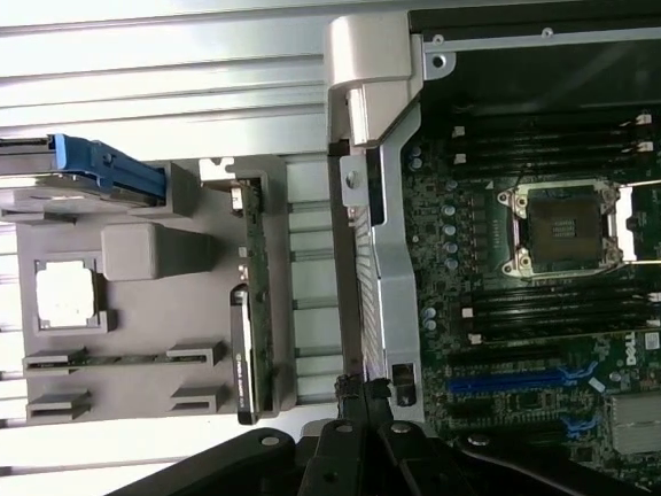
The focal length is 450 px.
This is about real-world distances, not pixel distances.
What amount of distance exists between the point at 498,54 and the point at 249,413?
10.01 inches

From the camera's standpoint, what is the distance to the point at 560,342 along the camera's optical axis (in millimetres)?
352

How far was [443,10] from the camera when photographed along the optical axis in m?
0.203

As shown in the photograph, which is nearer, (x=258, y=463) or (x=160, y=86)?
(x=258, y=463)

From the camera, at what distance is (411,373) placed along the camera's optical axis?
8.03 inches

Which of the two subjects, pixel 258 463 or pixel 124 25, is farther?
pixel 124 25

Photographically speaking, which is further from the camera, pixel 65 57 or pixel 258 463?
pixel 65 57

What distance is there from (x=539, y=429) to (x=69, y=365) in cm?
37.3

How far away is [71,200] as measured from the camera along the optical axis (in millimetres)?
274

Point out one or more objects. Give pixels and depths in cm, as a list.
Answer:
- gpu (250,312): 29.1 cm

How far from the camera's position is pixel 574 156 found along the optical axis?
351 millimetres

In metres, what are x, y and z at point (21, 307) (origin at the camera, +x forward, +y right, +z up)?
(0.374, -0.257, -0.049)

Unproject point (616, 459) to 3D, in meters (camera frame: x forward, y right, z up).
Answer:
(0.354, 0.232, -0.171)

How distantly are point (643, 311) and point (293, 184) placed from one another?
29.7 centimetres

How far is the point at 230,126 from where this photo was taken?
0.372 metres

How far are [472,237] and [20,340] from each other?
38.0 centimetres

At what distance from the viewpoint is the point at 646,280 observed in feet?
1.158

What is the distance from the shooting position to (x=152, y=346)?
36.8 centimetres
